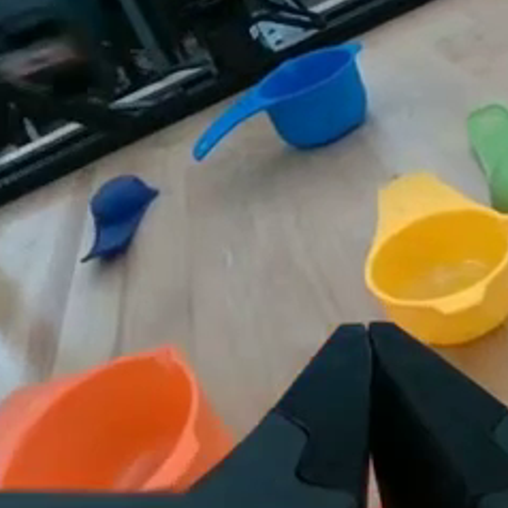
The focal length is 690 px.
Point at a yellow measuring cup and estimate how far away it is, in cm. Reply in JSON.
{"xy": [442, 270], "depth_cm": 31.8}
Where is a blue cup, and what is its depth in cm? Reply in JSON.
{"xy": [314, 97], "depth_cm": 48.8}
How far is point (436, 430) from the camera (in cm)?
7.0
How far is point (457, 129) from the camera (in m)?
0.449
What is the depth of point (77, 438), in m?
0.286
